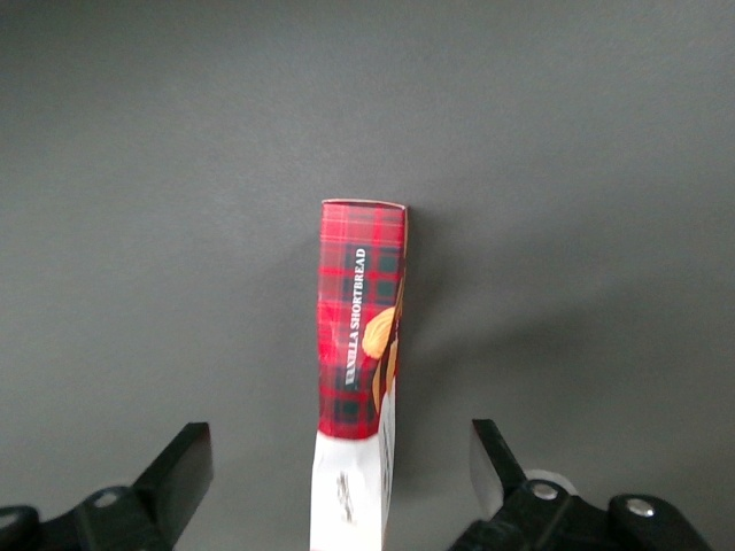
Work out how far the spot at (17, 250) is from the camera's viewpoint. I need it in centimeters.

33.6

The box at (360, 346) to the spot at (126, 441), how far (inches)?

10.0

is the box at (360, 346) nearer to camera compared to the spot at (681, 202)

Yes

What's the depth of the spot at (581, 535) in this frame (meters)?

0.097

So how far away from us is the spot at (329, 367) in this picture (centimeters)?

22.1

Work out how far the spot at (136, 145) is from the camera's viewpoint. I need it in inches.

12.5

